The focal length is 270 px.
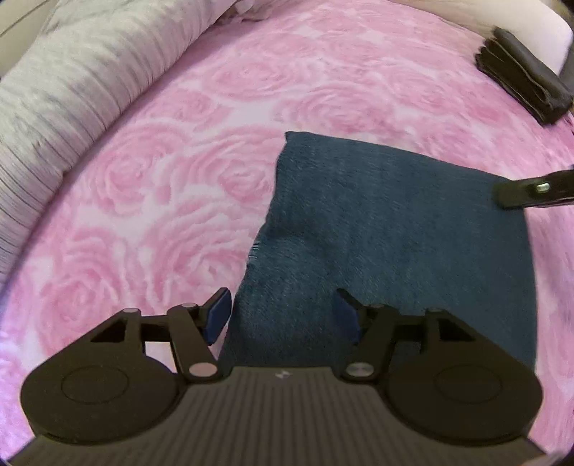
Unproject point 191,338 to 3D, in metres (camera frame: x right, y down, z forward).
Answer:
(-0.031, 0.033, 0.079)

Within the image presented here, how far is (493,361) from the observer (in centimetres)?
5.5

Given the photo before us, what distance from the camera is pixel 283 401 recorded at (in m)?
0.054

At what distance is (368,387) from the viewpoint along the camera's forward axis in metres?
0.057

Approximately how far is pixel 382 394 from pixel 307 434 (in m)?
0.022

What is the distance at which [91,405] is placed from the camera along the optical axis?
4.2 cm

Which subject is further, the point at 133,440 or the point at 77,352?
the point at 77,352

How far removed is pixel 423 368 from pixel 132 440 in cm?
7.3

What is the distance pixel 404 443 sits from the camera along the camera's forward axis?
0.128ft

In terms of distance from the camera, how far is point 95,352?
0.060m

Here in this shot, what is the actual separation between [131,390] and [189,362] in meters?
0.020

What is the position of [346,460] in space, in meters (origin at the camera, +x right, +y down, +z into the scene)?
(0.012, 0.042, 0.037)

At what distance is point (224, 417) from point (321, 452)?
2.3cm

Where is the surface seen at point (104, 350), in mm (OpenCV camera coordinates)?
(-55, 34, 62)

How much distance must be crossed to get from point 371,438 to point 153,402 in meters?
0.050

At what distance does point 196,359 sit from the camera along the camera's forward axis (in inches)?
2.70

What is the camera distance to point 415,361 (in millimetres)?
62

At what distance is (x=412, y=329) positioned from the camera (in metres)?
0.088

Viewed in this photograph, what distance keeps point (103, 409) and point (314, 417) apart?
5.0 cm

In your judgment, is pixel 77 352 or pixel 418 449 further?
pixel 77 352
